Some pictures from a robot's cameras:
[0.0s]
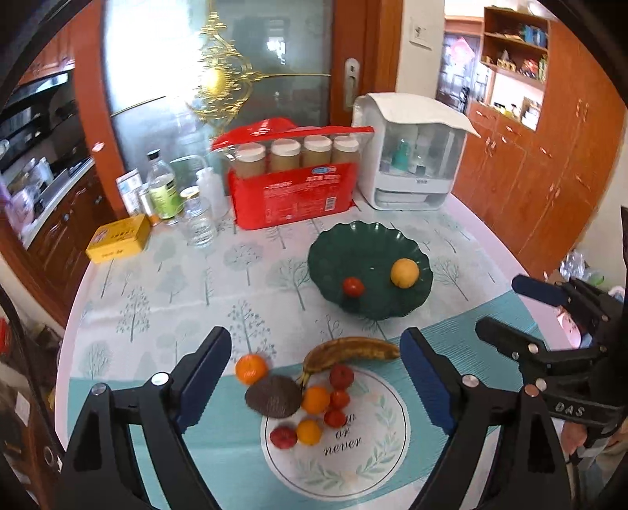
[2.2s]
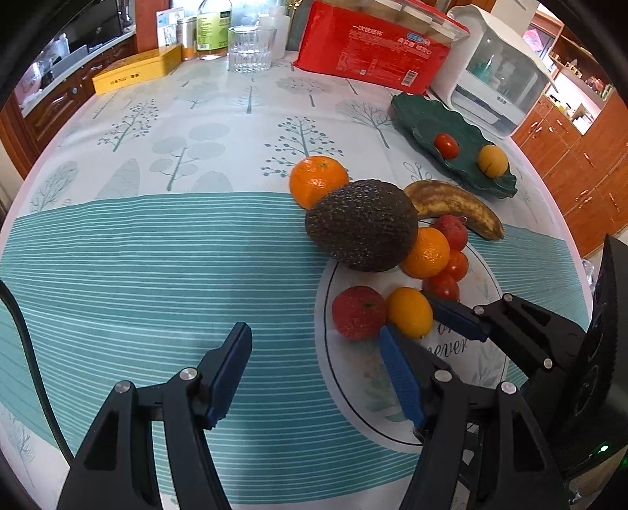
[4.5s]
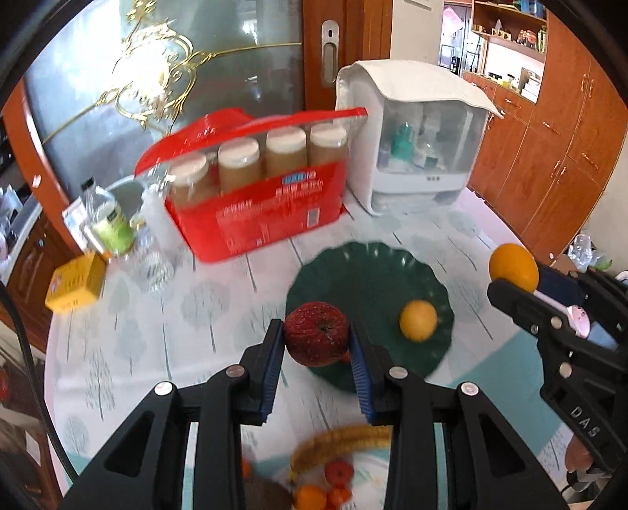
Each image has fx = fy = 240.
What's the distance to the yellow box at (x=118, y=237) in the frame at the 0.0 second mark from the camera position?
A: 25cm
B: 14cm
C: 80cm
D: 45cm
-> D
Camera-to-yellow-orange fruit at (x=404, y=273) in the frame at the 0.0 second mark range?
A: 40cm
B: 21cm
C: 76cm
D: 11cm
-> A
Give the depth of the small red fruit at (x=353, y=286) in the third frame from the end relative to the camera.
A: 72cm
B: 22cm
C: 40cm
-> C
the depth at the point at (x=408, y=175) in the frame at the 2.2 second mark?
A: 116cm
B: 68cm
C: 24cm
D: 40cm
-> C
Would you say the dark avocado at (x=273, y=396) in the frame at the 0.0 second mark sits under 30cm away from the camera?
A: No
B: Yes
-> B
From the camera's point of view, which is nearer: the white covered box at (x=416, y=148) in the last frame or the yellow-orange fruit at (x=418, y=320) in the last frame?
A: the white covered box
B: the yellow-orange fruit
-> B
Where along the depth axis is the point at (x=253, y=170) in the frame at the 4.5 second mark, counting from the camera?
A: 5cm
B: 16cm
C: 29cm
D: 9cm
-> C
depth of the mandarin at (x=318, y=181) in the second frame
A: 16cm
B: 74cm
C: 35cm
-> A
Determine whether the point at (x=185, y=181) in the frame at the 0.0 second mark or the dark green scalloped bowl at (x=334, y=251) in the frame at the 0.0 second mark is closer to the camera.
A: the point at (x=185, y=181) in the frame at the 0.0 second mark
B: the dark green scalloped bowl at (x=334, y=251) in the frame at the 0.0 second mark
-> B
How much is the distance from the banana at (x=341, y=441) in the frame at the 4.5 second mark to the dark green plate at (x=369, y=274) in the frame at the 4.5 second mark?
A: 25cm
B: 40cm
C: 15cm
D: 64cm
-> A
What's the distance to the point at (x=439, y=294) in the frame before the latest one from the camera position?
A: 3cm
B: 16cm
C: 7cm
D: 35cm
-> B
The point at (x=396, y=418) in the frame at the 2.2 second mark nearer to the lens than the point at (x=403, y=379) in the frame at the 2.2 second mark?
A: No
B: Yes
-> A
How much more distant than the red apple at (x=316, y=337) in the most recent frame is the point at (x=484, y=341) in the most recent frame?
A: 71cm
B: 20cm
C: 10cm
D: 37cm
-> B
